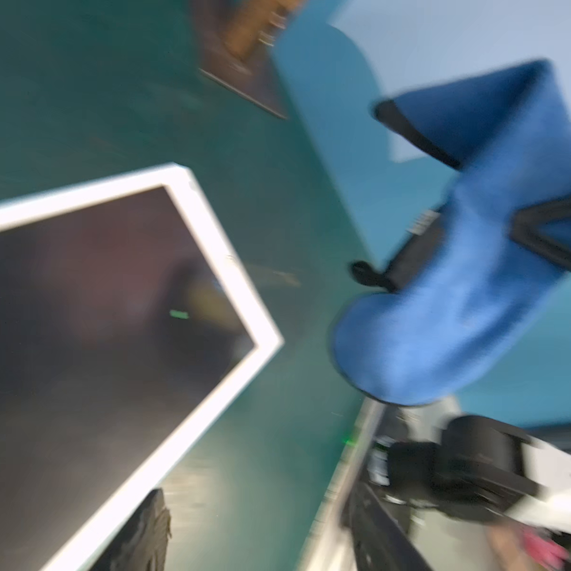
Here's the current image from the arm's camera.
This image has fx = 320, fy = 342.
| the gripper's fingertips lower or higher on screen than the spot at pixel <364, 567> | higher |
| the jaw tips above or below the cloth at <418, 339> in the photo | below |
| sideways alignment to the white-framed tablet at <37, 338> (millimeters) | left: 133 |
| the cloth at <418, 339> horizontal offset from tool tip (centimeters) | right: 10 |
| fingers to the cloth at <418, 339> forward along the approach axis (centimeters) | 12 |
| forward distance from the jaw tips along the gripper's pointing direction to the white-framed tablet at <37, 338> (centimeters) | 10 |
